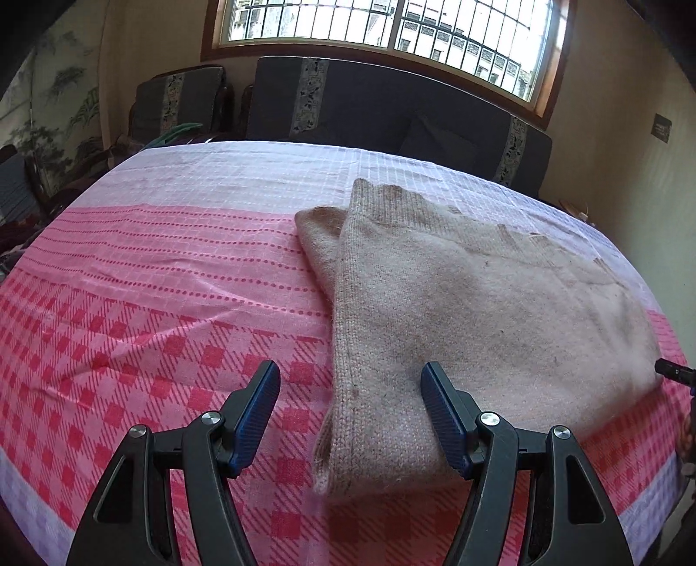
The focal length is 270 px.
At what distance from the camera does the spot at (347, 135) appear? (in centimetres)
103.8 centimetres
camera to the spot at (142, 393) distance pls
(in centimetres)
10.5 centimetres
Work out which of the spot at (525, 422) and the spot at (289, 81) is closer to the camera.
The spot at (525, 422)
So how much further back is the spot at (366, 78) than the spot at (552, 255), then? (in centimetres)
65.4 centimetres
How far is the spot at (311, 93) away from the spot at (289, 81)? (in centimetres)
12.3 centimetres
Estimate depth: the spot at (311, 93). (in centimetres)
92.9 centimetres
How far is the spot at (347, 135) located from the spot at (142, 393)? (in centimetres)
121.0 centimetres
